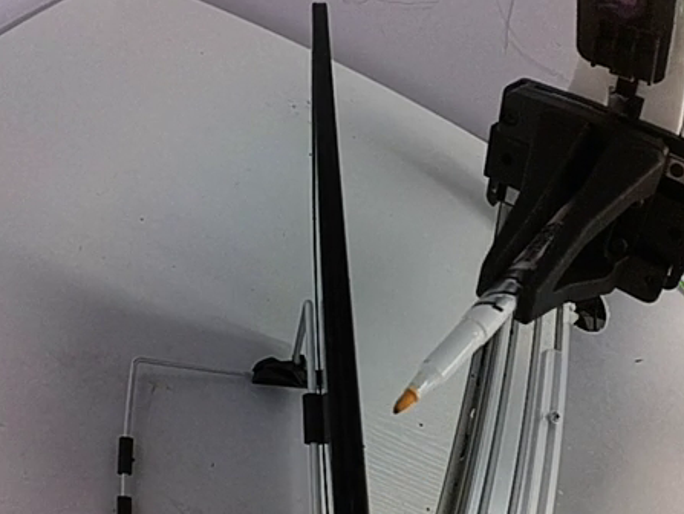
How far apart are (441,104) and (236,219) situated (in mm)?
421

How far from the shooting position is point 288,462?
1.239ft

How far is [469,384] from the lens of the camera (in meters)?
0.481

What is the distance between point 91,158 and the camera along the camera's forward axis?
0.489 meters

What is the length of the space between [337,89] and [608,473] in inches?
23.34

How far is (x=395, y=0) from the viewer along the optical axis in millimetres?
692

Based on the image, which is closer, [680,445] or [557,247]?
[557,247]

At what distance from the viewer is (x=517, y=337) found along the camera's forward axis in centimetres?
52.9

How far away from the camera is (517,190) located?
0.755ft

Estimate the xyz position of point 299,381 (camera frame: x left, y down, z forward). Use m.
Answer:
(0.035, 0.101, 0.413)

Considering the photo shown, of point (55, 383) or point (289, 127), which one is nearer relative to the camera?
point (55, 383)

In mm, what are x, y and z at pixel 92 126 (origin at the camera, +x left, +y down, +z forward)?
(273, -144, 515)

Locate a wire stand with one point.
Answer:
(123, 455)

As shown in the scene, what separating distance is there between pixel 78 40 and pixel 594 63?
65.8 centimetres

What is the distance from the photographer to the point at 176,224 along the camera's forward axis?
477 mm

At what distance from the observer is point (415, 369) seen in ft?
1.547

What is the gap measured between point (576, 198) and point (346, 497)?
0.130 m

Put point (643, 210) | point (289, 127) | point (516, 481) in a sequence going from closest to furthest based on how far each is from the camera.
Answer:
point (643, 210) < point (516, 481) < point (289, 127)
